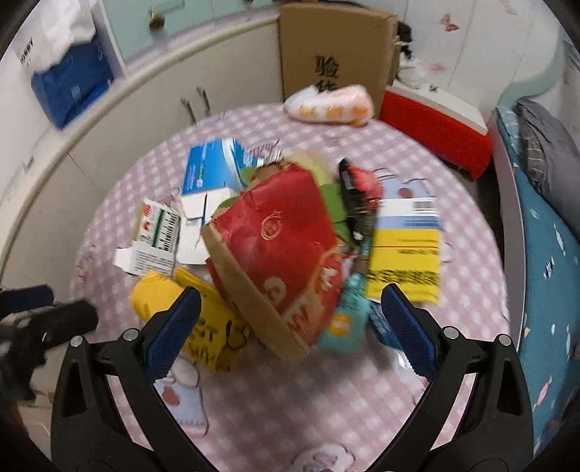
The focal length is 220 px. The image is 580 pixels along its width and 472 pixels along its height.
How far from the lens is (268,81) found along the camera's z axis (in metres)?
0.85

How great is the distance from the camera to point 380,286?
0.523 feet

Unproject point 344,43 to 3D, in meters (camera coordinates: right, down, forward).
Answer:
(0.194, -0.681, 0.624)

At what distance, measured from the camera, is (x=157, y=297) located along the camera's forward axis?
14.4cm

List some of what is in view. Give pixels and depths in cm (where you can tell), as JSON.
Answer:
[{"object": "red bench", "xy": [435, 123], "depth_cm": 98.9}, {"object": "bed", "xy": [544, 254]}, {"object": "red paper bag", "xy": [286, 250], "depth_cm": 13.1}, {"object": "yellow bag", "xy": [217, 326], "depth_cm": 13.8}, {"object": "yellow-and-blue box", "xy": [405, 250], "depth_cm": 16.5}]

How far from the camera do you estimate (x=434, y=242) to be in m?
0.16

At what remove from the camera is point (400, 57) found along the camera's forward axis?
89.6 cm

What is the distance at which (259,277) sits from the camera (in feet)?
0.39

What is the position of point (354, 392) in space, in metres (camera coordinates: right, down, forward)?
(0.053, 0.143, 0.146)

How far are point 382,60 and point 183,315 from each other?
3.061ft

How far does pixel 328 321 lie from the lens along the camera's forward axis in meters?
0.16

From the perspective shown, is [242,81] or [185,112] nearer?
[185,112]

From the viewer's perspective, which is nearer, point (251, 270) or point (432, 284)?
point (251, 270)

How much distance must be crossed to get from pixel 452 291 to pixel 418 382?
0.322 feet

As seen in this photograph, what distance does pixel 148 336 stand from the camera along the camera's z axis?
0.07 meters

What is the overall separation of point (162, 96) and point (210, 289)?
0.58 meters

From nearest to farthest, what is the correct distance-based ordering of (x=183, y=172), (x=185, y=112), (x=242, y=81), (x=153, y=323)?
(x=153, y=323) < (x=183, y=172) < (x=185, y=112) < (x=242, y=81)
